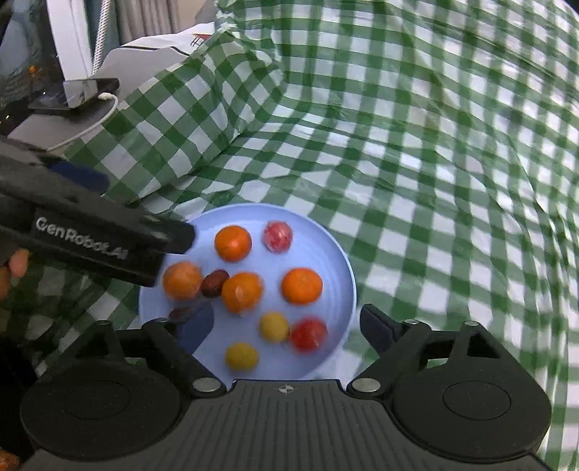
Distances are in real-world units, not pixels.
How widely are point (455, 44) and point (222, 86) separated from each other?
0.428 meters

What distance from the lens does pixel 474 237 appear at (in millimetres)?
299

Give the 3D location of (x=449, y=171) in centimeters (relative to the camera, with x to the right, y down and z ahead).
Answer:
(26.4, -11.5, 37.3)

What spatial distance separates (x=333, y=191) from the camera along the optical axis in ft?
1.126

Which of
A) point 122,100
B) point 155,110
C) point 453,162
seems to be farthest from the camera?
point 453,162

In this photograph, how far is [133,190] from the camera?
265 millimetres

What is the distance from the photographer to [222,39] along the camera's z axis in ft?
1.003

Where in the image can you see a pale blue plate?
[337, 261]

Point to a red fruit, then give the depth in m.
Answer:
[308, 334], 0.207 m

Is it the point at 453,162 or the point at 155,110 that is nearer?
the point at 155,110

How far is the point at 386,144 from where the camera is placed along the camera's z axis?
0.416m

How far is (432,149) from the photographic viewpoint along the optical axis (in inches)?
15.67

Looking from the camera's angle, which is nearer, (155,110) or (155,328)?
(155,328)

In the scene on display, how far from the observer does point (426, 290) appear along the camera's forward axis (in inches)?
10.22

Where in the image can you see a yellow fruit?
(274, 327)

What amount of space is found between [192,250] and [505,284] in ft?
1.237

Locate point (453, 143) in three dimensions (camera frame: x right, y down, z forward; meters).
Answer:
(0.294, -0.175, 0.391)

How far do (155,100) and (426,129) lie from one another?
43.9cm

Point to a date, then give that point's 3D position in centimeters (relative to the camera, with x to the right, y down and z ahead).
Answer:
(214,283), at (-6.6, 3.7, 23.7)

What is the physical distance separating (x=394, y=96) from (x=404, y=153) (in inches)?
4.62

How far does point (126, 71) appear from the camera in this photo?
28.4cm
